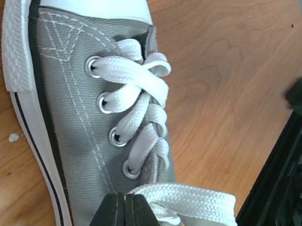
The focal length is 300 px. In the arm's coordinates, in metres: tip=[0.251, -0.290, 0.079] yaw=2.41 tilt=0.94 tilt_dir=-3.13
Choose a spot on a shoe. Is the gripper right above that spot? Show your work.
Shoe: at (77, 98)
Where the gripper would land: (26, 190)
Gap right in the image ≈ 0.000 m
Gap up in the image ≈ 0.040 m
Image right, in the arm's axes = (cos(yaw), sin(yaw)) = (cos(2.41), sin(2.41)) = (-0.744, 0.668)
Image up, in the arm's axes = (-sin(yaw), cos(yaw)) = (-0.668, -0.744)
Move = gap right × image right + gap up × image up = 0.000 × (-0.744, 0.668) + 0.040 × (-0.668, -0.744) = (-0.027, -0.030) m
Target = tip + move = (0.251, -0.290) + (-0.027, -0.030) = (0.224, -0.320) m
Distance to move = √((-0.027)² + (-0.030)²) = 0.040 m
Lined up (within 0.02 m)? 0.040 ≥ 0.02, so no
